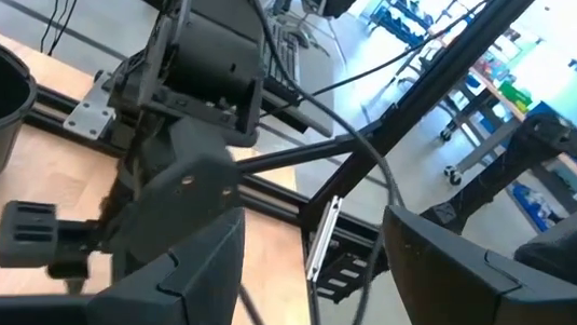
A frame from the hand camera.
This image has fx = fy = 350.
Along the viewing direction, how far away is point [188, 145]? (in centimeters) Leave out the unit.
19
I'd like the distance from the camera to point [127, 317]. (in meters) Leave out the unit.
0.04
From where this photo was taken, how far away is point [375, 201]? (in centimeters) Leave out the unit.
270
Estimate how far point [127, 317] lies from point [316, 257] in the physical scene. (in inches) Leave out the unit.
24
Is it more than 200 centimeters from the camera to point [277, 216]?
No
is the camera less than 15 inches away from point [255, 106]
Yes
